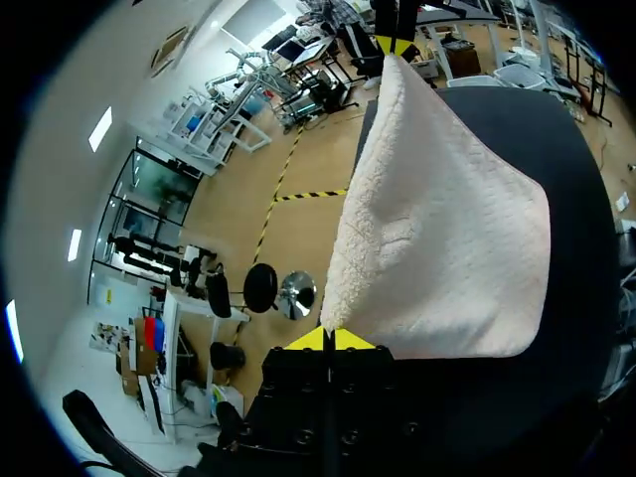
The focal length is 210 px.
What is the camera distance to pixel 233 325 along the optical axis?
5.725ft

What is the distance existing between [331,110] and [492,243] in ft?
7.672

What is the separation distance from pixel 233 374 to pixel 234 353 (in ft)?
1.056

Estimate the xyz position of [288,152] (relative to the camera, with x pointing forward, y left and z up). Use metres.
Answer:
(2.148, 0.425, 1.046)

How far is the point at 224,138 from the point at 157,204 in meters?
1.992

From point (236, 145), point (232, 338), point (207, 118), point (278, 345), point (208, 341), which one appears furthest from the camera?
point (236, 145)

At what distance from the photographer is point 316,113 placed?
2.082 metres

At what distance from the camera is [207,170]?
133.90 inches

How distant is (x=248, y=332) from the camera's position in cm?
159.8

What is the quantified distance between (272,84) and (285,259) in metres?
2.055

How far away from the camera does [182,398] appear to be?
140.1cm

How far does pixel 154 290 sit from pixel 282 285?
3.729 metres

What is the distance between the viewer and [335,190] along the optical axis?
62.29 inches

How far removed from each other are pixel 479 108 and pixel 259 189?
2221mm

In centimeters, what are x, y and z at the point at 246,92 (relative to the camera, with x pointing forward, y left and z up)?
(212.7, 107.8, 207.4)

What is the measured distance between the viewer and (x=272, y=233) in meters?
1.836

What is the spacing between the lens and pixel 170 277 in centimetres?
181.4

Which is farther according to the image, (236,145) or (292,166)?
(236,145)

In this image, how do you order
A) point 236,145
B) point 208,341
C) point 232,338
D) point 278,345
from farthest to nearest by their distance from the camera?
1. point 236,145
2. point 208,341
3. point 232,338
4. point 278,345

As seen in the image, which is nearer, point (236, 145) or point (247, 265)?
point (247, 265)

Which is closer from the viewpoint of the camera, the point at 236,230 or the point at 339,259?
the point at 339,259

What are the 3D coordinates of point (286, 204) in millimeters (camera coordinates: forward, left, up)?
(1859, 364, 385)

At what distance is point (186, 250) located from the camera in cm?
227.5
